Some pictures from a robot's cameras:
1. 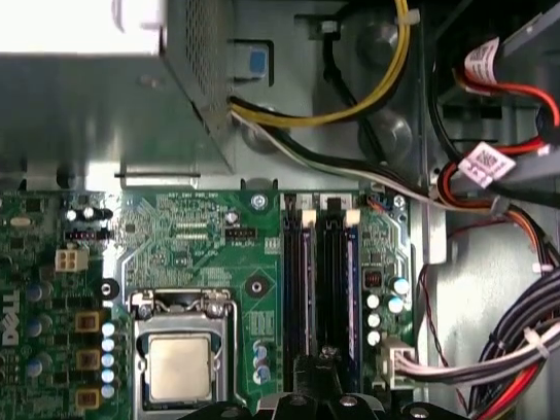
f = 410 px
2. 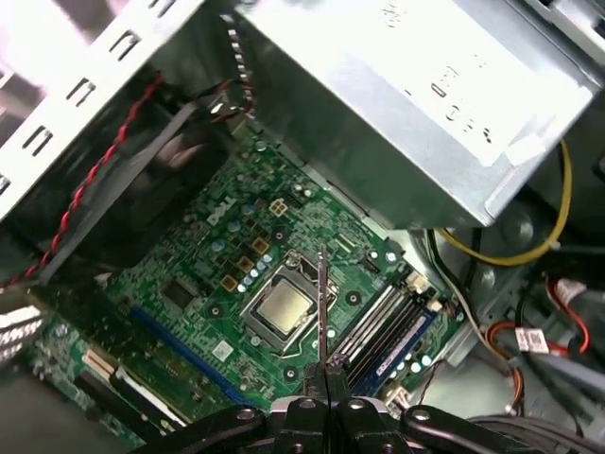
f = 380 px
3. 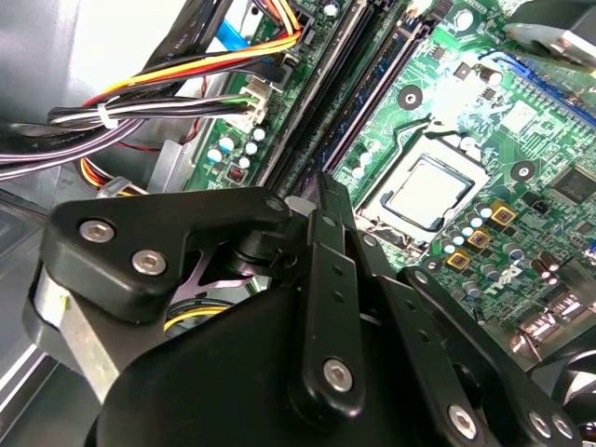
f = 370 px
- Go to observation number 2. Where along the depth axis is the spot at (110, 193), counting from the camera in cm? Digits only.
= 14
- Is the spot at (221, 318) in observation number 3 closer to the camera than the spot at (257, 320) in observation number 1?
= yep
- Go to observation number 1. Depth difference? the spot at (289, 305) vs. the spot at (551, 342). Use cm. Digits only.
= 5
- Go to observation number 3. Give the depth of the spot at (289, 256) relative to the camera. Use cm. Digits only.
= 12
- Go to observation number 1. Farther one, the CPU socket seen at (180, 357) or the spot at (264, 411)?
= CPU socket seen at (180, 357)
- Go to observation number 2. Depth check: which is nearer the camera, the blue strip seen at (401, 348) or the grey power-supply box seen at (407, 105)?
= grey power-supply box
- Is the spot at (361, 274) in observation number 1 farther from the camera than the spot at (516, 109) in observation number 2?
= yep
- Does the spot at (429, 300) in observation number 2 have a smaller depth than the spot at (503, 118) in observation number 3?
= nope
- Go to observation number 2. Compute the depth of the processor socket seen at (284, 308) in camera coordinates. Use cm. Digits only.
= 28
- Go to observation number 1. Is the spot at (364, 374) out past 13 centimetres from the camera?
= yep
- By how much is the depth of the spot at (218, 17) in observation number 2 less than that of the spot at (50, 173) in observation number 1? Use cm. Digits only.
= 5
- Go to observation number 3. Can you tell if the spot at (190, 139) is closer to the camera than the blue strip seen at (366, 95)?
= nope
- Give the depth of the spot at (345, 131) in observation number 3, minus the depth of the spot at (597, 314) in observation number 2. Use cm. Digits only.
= -6
